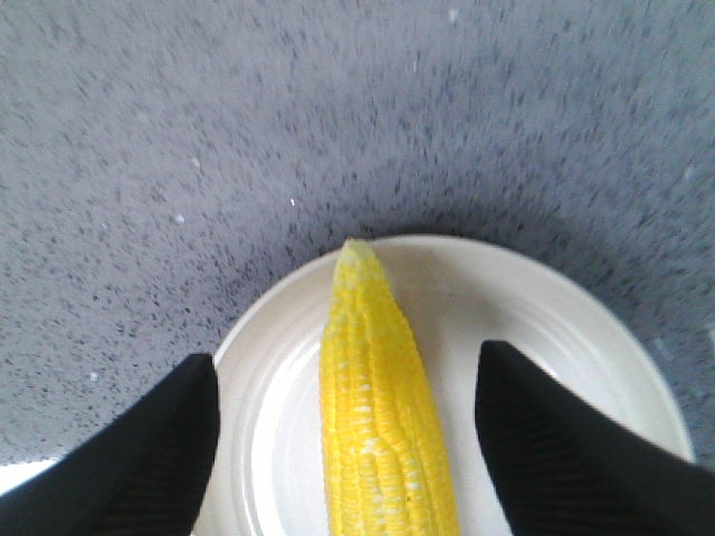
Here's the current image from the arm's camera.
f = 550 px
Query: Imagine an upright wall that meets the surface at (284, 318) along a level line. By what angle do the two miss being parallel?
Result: 57 degrees
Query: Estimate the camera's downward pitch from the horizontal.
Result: 80 degrees
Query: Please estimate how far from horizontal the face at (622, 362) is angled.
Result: 39 degrees
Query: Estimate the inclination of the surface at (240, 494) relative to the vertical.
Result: 61 degrees
